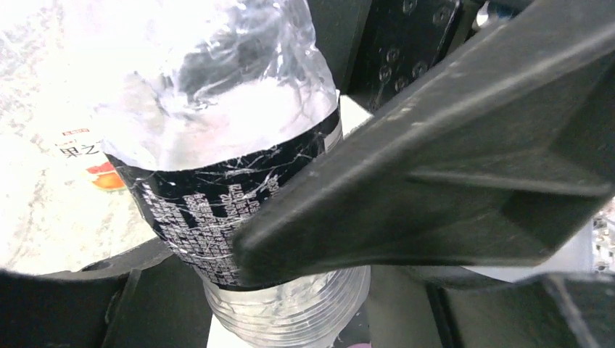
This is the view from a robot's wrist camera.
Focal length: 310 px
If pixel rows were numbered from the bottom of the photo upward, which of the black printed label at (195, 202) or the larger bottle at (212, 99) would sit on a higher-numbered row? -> The larger bottle.
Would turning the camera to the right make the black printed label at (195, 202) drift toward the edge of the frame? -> Yes.
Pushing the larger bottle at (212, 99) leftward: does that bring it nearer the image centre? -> No.
